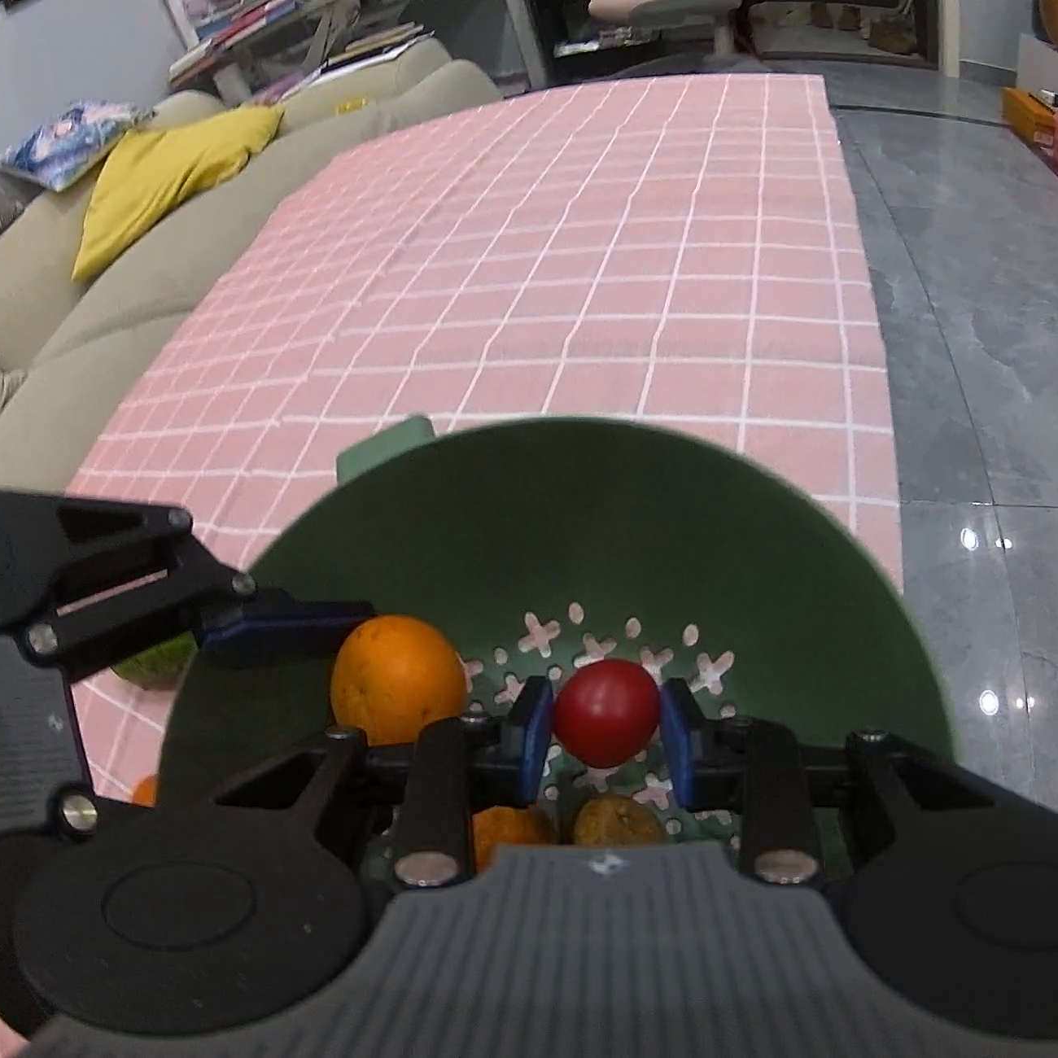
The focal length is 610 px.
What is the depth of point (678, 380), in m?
0.28
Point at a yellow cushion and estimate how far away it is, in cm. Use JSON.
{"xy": [168, 180], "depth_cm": 78.5}
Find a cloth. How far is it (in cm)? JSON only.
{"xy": [535, 284], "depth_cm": 35.1}
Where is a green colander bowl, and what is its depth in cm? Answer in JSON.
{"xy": [617, 504], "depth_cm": 17.5}
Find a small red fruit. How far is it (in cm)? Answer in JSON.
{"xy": [605, 712], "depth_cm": 13.7}
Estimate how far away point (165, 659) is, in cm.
21.9
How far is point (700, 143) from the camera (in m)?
0.44
